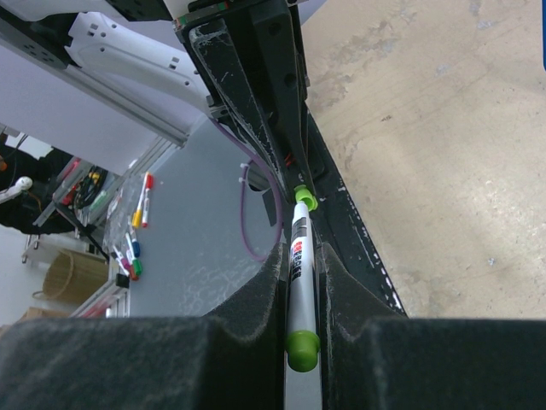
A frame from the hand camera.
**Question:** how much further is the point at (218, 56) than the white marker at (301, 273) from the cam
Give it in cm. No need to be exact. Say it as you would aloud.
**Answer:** Nine centimetres

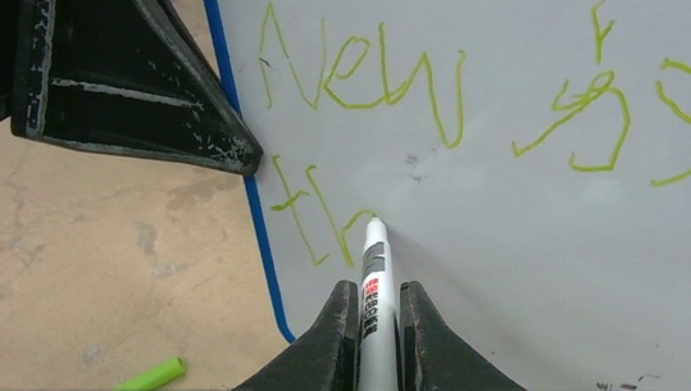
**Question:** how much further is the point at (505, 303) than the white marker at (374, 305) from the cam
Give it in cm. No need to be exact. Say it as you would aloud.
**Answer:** Nine centimetres

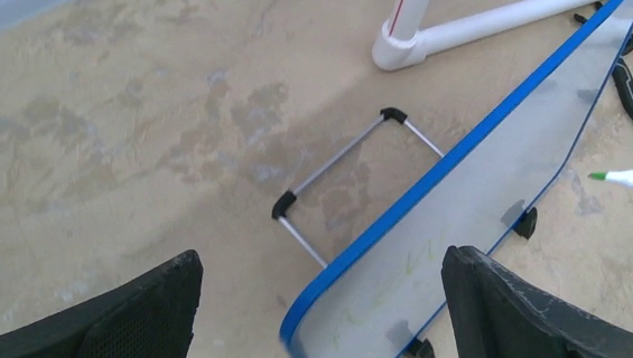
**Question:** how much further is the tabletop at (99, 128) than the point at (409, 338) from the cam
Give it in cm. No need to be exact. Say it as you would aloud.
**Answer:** Six centimetres

